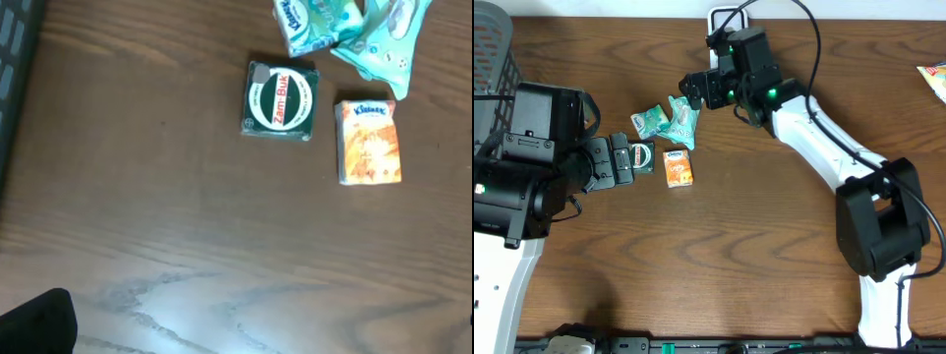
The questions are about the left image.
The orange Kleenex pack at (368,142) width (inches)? 2.1 in
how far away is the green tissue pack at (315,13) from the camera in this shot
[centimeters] 35.7 cm
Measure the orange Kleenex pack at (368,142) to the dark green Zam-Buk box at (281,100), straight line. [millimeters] 83 mm
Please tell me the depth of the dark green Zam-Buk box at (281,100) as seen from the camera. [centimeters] 36.2 cm
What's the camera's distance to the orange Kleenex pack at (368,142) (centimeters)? 35.6 cm
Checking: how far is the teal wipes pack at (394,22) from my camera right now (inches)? 14.4 in
